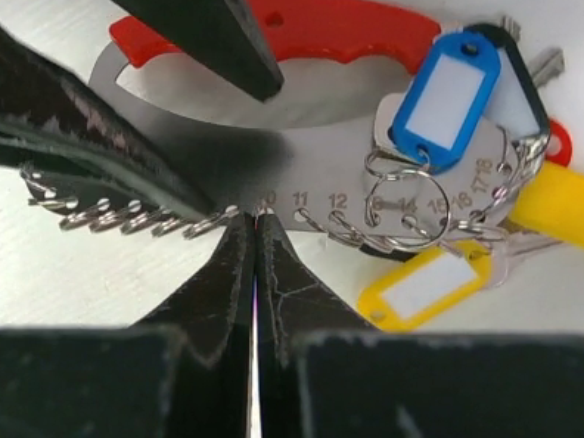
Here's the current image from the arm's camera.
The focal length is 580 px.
Starting from the yellow tag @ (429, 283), which way in the image do you go to reach the red plastic handle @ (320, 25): up or down? -> up
Is the blue-tagged key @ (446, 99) narrow enough to go between the gripper's fingers at their full opening of 10 mm? Answer yes or no. -> no
For the blue-tagged key, the stationary target, which direction must the red plastic handle be moved horizontally in the image? -> right
To reach the yellow tag, which way would the red plastic handle need to slide across the image, right or left? -> right
The direction from the blue-tagged key to the red plastic handle in the image: down or up? -> up
